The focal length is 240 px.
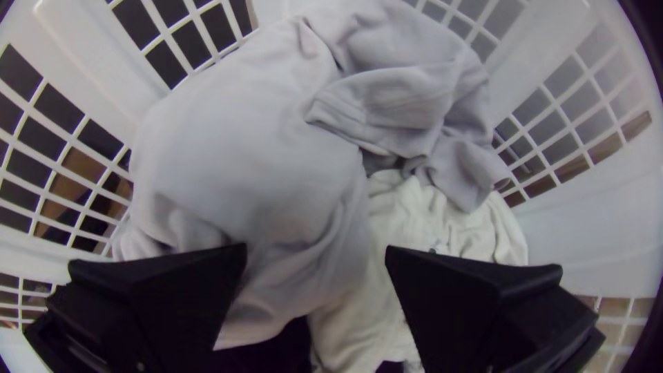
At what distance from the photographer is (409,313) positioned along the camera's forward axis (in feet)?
0.268

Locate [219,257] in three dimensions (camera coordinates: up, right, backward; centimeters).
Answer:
(-2.4, -3.4, -7.9)

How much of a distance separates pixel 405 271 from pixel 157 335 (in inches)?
3.55

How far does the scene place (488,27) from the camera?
0.092 m

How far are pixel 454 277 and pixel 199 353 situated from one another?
8.5 centimetres

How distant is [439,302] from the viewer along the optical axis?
0.208ft

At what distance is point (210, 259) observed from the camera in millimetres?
73

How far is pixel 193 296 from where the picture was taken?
0.203ft

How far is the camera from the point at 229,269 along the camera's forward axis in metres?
0.085

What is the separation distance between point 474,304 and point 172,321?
0.082 metres

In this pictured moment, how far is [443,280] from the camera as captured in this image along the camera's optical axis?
0.063 meters

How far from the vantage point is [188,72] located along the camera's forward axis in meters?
0.131

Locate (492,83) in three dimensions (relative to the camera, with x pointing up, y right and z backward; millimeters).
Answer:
(77, 127, -123)

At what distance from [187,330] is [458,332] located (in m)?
0.082

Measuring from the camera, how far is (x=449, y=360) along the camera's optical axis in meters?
0.053

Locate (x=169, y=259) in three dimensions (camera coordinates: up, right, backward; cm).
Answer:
(-2.1, -4.5, -6.2)

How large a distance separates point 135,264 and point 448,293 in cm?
9.3

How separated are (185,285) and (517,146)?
0.230m
